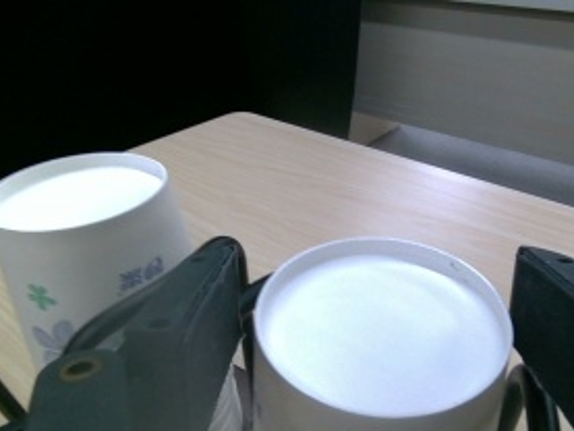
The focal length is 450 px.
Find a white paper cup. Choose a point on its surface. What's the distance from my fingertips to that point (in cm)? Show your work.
Where the fingertips would meet: at (370, 274), depth ≈ 11.2 cm
White paper cup: at (382, 318), depth ≈ 8.7 cm
Forward = object depth - fingertip depth = 8.7 - 11.2 = -2.5 cm
Right of the fingertips ≈ 0.0 cm
Down from the fingertips ≈ 0.7 cm
Distance = sqrt(forward^2 + right^2 + down^2) = sqrt((-2.5)^2 + 0.0^2 + 0.7^2) = 2.6 cm
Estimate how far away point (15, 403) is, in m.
0.17
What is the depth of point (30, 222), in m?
0.12
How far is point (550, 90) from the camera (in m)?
1.31
